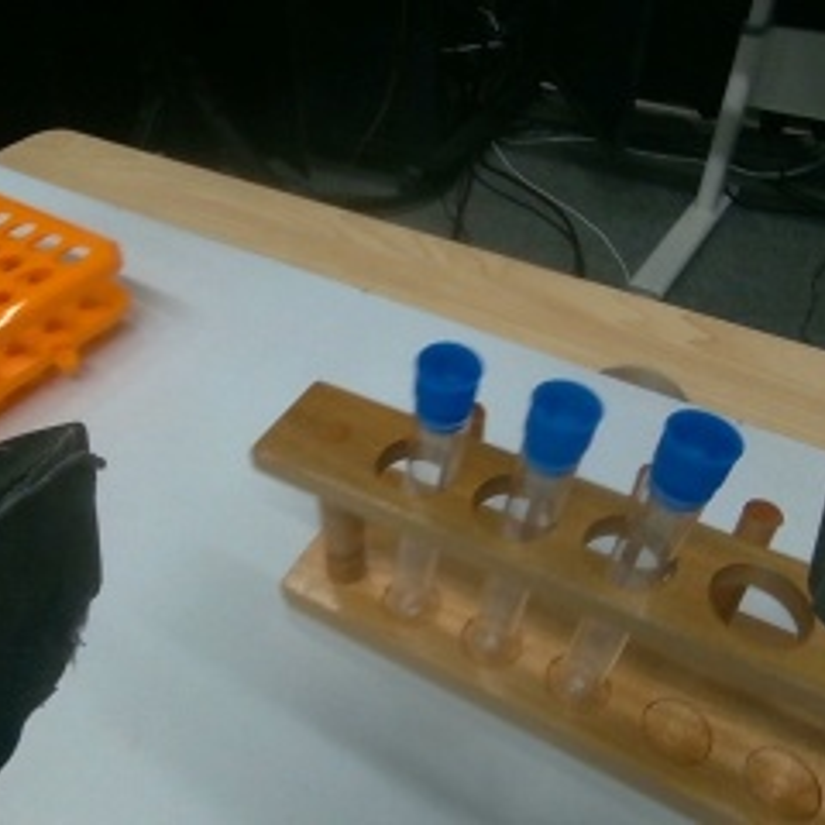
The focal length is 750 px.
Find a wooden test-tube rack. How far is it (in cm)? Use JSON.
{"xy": [744, 723], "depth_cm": 22.2}
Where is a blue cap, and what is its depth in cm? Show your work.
Location: (445, 383)
Edge pixels: (448, 342), (448, 431)
Apparent size = 431 − 342 = 89 px
True size ≈ 2.2 cm
Distance = focal length × true size / apparent size = 750 × 2.2 / 89 = 18.5 cm
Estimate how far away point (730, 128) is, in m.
1.472
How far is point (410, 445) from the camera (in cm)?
19.9
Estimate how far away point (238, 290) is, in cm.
42.3
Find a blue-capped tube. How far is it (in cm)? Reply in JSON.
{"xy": [562, 421], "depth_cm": 16.3}
